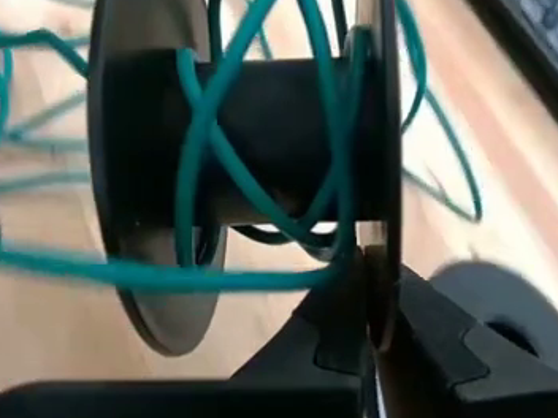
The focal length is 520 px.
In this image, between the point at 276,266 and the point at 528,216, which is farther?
the point at 528,216

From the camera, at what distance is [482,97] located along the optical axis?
0.917 feet

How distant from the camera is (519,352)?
0.209 ft

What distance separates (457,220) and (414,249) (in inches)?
1.25

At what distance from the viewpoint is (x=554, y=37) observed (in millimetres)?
2094

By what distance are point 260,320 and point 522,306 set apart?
0.281 ft

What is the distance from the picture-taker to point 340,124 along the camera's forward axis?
0.260 feet

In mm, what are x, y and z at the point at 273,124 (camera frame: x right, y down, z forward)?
(-1, -14, 84)

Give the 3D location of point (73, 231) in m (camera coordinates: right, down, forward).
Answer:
(-0.061, 0.007, 0.159)

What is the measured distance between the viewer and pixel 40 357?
0.14m

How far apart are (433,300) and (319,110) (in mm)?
36

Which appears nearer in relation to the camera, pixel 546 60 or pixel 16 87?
pixel 16 87

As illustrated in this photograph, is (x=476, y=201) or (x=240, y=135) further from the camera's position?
(x=476, y=201)

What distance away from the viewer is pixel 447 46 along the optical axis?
0.29 m

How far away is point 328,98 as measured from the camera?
80 millimetres

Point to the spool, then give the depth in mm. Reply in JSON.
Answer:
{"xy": [248, 135], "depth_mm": 85}

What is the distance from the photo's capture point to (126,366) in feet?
0.48

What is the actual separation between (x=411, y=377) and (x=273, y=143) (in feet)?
0.14
